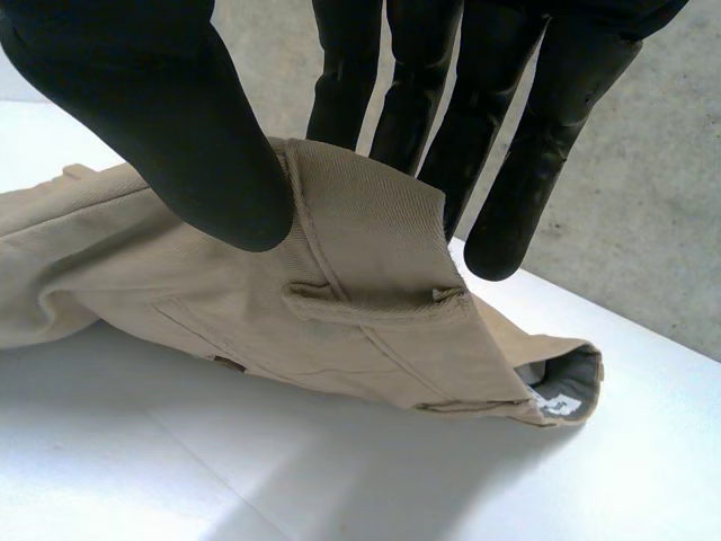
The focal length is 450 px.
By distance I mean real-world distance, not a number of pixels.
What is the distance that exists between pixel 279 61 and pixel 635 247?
0.644 meters

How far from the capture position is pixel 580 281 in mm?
626

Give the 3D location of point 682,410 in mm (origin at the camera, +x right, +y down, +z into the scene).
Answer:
(328, 145, 443)

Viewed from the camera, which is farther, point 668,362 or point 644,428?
point 668,362

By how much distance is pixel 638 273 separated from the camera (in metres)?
0.587

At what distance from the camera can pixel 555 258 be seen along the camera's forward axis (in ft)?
2.083

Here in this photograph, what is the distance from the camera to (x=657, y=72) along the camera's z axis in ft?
1.720

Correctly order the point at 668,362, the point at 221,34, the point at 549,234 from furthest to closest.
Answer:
the point at 221,34, the point at 549,234, the point at 668,362

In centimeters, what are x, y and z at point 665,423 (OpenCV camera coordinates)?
(29.2, 14.8, 41.6)

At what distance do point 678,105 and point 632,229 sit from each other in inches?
6.09

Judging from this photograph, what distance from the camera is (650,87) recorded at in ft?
1.741

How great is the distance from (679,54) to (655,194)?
0.529ft

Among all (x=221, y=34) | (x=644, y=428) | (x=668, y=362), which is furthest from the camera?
(x=221, y=34)

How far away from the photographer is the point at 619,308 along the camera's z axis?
0.607m

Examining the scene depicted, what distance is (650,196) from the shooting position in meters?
0.558

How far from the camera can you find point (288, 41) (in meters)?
0.769

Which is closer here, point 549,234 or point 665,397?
point 665,397

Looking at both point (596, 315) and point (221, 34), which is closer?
point (596, 315)

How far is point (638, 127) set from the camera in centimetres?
54.7

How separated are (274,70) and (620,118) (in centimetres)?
56.5

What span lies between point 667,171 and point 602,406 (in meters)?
0.320

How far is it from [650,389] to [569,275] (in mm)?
208

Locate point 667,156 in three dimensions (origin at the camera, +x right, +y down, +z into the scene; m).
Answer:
(0.381, -0.136, 0.539)
